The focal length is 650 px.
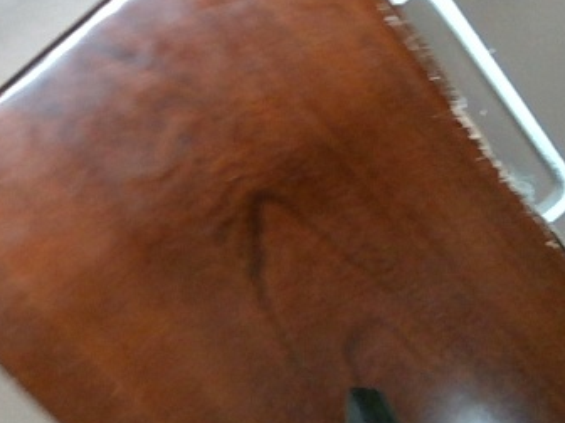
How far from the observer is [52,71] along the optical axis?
0.280 m

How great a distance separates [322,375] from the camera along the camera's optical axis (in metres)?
0.349

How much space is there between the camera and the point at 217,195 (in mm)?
310

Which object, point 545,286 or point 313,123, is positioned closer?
point 313,123

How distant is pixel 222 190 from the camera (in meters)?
0.309

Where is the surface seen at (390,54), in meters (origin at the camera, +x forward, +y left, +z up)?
(0.303, -0.049, 0.072)

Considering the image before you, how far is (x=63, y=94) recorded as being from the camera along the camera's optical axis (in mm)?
284

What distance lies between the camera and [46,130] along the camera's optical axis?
0.942 feet

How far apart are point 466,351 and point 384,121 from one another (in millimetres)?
132

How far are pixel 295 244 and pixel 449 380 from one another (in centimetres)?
11.4

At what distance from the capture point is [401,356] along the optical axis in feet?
1.158

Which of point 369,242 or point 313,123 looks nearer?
point 313,123

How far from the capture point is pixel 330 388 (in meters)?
0.352

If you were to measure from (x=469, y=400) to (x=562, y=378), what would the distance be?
0.165 feet

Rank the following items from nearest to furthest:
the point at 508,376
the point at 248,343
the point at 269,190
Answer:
1. the point at 269,190
2. the point at 248,343
3. the point at 508,376

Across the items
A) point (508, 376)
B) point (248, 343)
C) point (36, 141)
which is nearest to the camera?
point (36, 141)

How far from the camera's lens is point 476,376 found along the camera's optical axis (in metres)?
0.364

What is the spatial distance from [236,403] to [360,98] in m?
0.169

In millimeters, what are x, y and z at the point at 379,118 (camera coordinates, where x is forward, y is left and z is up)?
(311, -44, 44)

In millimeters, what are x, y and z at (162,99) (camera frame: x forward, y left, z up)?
(292, 55, 51)

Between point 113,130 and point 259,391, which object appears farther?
point 259,391

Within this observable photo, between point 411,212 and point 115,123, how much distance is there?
0.488 ft

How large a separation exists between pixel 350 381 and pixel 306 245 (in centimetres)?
8.0
